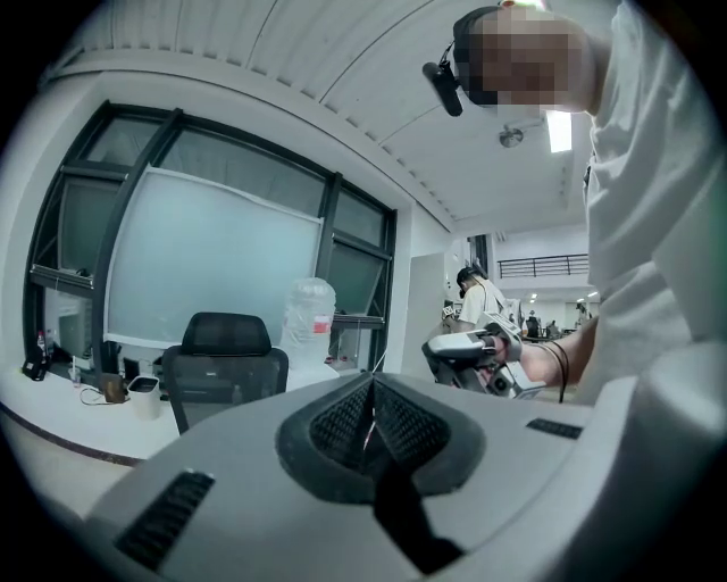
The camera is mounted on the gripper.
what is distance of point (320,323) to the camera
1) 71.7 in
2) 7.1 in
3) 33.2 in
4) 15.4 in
3
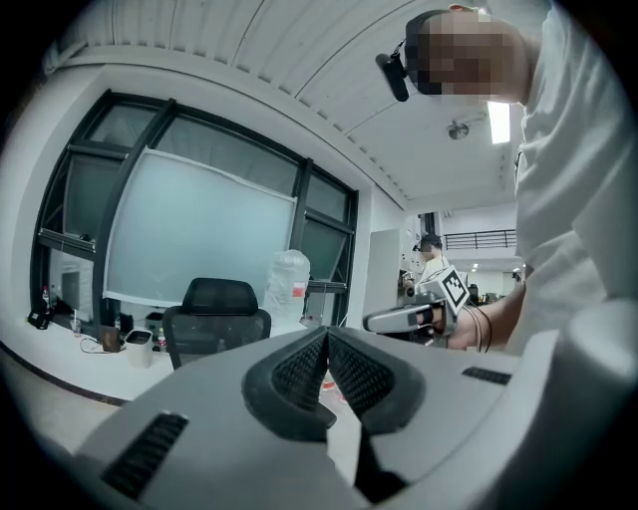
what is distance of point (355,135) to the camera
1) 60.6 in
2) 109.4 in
1
